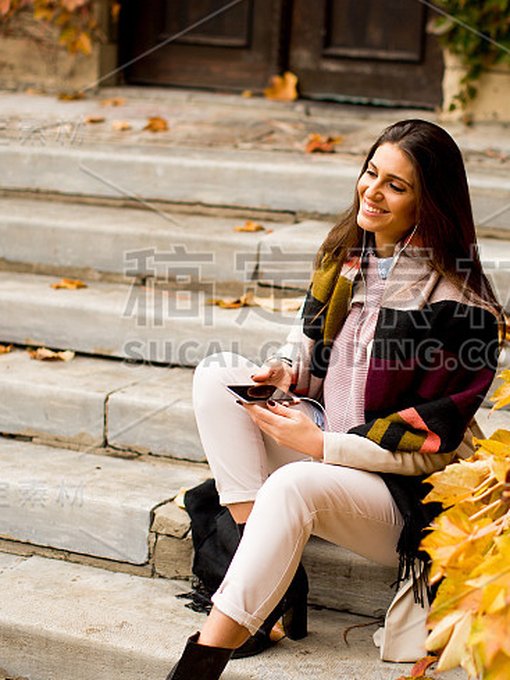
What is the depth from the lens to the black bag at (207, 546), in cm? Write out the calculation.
Opposite edges: (211, 479), (208, 612)
Actual size across the line of sight ≈ 32.7 cm
Size in the image = √((211 − 208)² + (612 − 479)²) = 133 px
Focal length ≈ 1060 px
Distance from the camera = focal length × actual size ÷ size in the image = 1060 × 32.7 ÷ 133 = 260.6 cm
